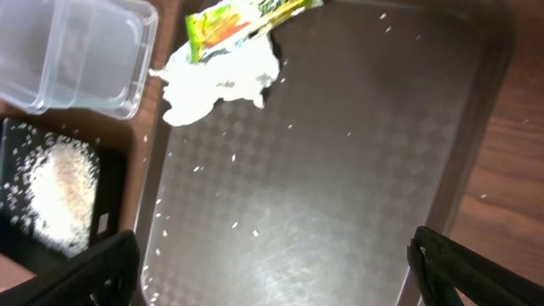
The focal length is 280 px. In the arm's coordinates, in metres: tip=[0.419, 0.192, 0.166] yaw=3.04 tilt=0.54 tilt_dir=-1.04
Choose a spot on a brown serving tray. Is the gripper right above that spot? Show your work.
Brown serving tray: at (346, 172)
Spot straight below the gripper: (332, 190)
Error right in the picture ≈ 0.011 m
Error up in the picture ≈ 0.016 m
Picture right, in the arm's axes = (cos(yaw), sin(yaw)) = (cos(3.04), sin(3.04)) = (-0.995, 0.101)
Picture up, in the arm's axes = (-sin(yaw), cos(yaw)) = (-0.101, -0.995)
Move = error right × picture right + error up × picture up = 0.011 × (-0.995, 0.101) + 0.016 × (-0.101, -0.995) = (-0.013, -0.015) m
Target = tip + move = (0.419, 0.192) + (-0.013, -0.015) = (0.406, 0.177) m
Length of the move = √((-0.013)² + (-0.015)²) = 0.01985 m
Lined up (within 0.02 m)? 0.01985 < 0.02, so yes
